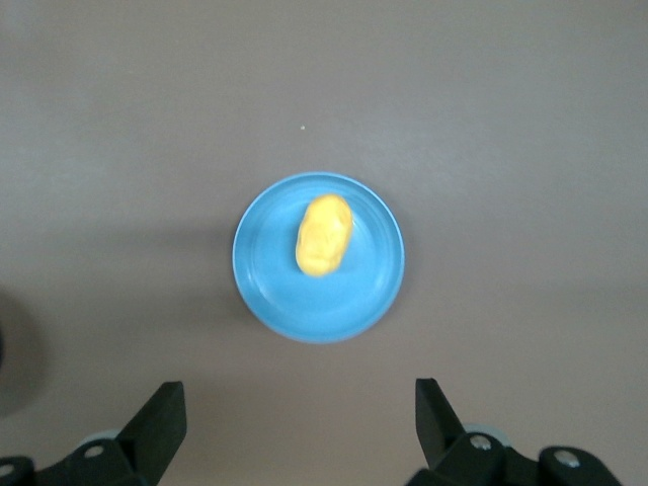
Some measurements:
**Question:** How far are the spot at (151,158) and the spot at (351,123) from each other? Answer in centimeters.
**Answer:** 24 cm or so.

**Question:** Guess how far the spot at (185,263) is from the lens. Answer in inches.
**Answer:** Its depth is about 19 in.

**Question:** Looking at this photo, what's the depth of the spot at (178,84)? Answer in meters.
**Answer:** Depth: 0.45 m.

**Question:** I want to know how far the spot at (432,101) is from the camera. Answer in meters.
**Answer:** About 0.44 m from the camera.

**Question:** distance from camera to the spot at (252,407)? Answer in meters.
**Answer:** Estimated at 0.49 m.

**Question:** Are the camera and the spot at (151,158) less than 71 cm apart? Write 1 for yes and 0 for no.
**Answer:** 1

